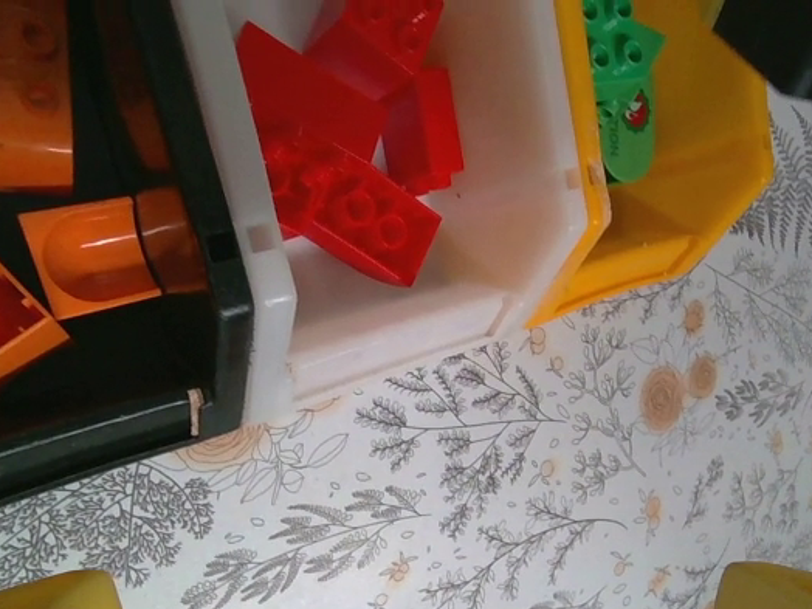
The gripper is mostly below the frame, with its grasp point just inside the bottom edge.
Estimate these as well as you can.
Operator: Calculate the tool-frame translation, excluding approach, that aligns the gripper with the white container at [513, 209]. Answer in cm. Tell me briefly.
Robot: Move the gripper 4 cm right and 3 cm up.
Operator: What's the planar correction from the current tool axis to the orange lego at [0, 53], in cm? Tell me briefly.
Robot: Move 11 cm left and 8 cm up.
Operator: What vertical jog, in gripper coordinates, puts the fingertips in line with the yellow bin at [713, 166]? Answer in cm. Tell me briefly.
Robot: Shift 4 cm up.
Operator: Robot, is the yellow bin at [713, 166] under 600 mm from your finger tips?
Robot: yes
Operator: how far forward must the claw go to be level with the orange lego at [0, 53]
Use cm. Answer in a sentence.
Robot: The forward offset of the orange lego at [0, 53] from the gripper's fingertips along the gripper's axis is 12 cm.
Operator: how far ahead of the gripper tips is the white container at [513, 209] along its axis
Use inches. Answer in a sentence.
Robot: Ignoring sideways offset, the white container at [513, 209] is ahead of the fingertips along the gripper's axis by 6 in.
